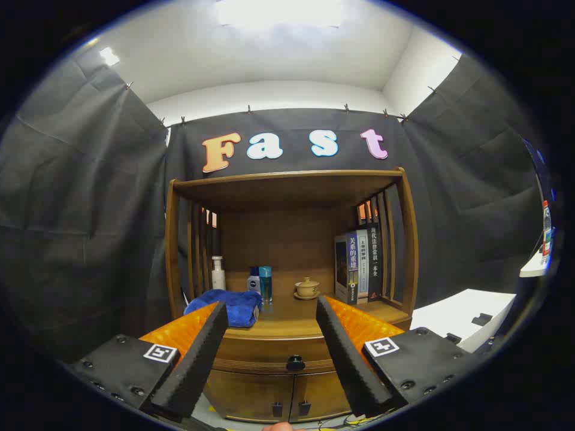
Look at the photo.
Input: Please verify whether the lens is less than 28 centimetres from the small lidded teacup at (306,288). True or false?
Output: False.
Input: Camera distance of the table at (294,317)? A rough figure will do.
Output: 48 centimetres.
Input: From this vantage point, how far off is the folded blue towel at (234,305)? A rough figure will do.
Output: 45 centimetres.
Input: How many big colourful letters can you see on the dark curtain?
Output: There are four letters on the curtain.
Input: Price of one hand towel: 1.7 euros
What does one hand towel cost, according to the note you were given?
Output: 1.7 euros
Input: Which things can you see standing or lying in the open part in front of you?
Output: I can see a blue towel, some bottles, a lidded cup and some books.
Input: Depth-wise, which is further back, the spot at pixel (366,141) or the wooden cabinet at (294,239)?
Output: The spot at pixel (366,141).
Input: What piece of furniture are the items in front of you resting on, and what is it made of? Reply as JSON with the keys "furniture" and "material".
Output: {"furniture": "cabinet", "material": "wood"}
